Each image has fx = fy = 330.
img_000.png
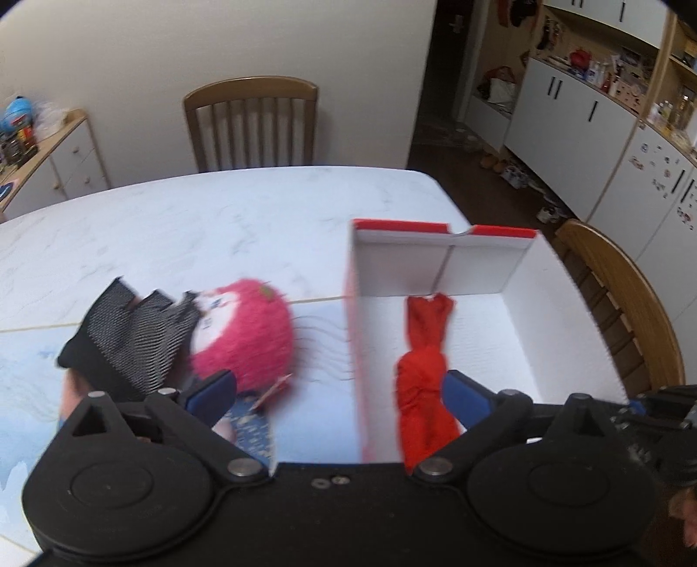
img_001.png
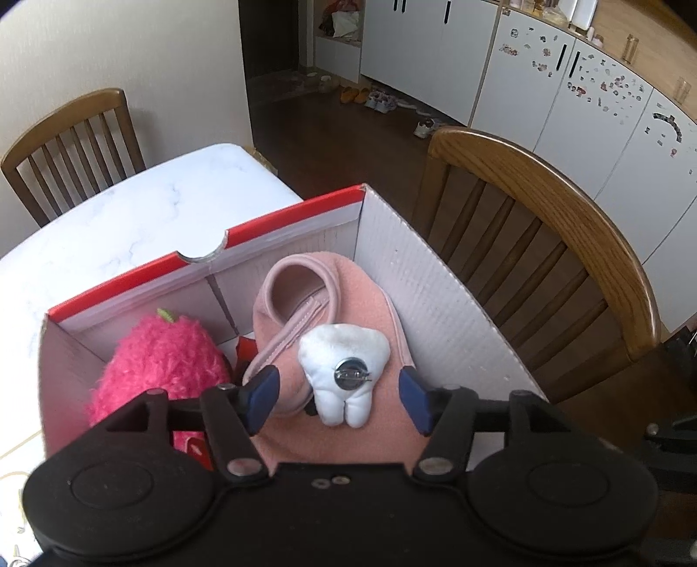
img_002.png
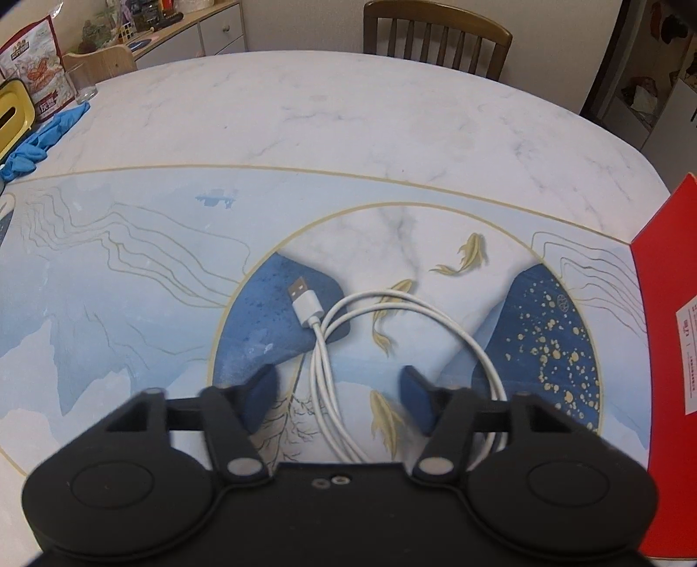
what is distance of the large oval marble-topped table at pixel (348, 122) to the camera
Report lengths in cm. 28.2 centimetres
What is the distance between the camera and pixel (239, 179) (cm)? 23.9 centimetres
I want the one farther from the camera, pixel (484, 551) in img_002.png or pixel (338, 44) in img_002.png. Pixel (338, 44) in img_002.png
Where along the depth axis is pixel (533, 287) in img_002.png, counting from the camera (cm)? 19.8 centimetres
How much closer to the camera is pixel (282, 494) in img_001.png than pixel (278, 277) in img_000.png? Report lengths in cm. 33.5 centimetres
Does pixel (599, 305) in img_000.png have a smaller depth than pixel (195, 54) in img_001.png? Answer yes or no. Yes
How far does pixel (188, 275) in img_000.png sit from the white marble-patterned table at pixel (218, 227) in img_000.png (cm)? 9.4 centimetres
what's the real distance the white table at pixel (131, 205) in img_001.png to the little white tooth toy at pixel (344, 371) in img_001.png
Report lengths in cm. 33.8 centimetres
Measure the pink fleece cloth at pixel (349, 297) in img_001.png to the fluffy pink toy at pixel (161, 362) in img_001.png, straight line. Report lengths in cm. 11.2 centimetres
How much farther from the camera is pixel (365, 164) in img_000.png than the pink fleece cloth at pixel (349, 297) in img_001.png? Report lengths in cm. 109.5 centimetres
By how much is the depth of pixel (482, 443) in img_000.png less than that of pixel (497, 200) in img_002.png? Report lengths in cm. 16.7 centimetres
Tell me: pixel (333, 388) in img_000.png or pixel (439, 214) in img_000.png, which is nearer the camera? Pixel (333, 388) in img_000.png
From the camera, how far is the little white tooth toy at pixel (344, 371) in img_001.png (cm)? 15.5 centimetres
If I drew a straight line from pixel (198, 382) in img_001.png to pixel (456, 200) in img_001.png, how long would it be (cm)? 149.0 centimetres
